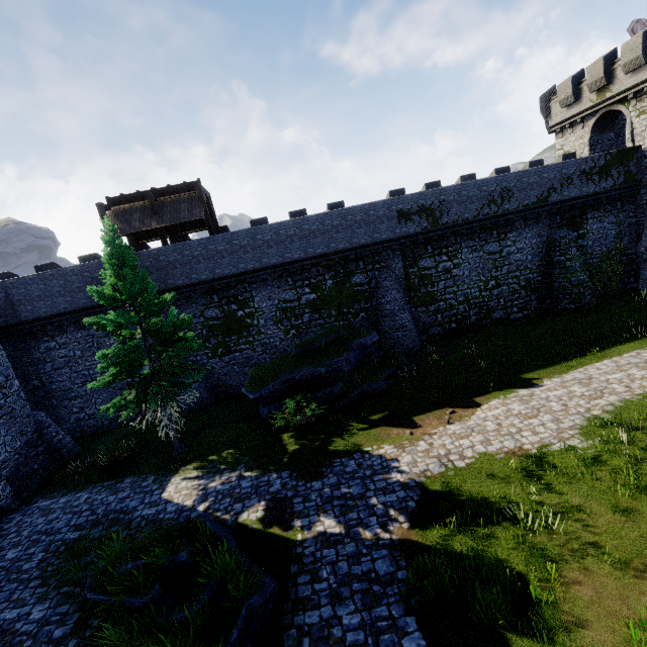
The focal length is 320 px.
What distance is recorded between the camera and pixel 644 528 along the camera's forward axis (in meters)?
7.19

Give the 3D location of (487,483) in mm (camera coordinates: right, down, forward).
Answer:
(5007, 4883, 9859)

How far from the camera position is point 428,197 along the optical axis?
2145 centimetres

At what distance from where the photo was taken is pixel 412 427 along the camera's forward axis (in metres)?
13.7

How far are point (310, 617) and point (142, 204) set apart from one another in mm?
22817

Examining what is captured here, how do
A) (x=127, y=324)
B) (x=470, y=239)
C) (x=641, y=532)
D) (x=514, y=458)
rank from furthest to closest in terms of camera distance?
(x=470, y=239) > (x=127, y=324) > (x=514, y=458) > (x=641, y=532)

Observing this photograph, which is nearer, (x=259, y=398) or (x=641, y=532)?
(x=641, y=532)

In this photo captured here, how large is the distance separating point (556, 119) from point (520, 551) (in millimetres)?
34646

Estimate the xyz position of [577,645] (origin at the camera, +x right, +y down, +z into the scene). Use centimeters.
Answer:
(445, 563, 566)

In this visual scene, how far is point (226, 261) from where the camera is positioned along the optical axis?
67.1 ft

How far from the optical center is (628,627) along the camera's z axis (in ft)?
18.0

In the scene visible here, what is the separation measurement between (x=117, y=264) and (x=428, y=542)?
1481cm

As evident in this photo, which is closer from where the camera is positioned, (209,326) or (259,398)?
(259,398)

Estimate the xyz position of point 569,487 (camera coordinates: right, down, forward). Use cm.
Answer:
(675, 450, 887)

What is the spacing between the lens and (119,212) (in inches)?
810

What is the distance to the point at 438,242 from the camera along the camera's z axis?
2262 cm

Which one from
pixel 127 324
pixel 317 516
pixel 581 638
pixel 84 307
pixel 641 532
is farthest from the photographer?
pixel 84 307

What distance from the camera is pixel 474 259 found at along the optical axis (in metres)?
23.2

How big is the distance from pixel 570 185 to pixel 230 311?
990 inches

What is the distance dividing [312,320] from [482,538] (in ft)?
52.7

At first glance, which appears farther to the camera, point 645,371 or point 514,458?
point 645,371

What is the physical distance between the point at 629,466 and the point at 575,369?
7614 millimetres

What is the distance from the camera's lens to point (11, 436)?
15.4 m
